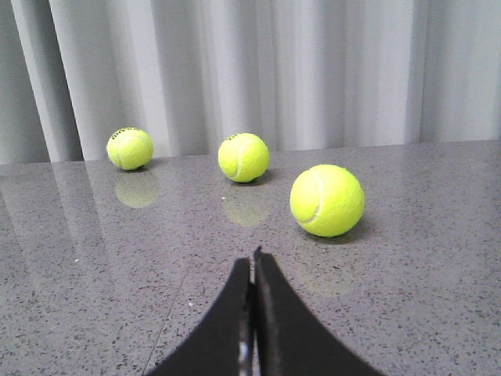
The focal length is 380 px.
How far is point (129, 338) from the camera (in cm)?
25.3
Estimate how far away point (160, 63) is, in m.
0.62
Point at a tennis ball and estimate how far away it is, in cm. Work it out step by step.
Position in the image: (327, 199)
Edges: (294, 217), (359, 184)
Size in the image = sqrt((359 - 294)**2 + (217 - 184)**2) = 73 px
Physical size ~ 6.5 cm
Distance from the camera = focal length * physical size / size in the image = 380 * 6.5 / 73 = 33.8 cm
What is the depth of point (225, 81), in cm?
63.6
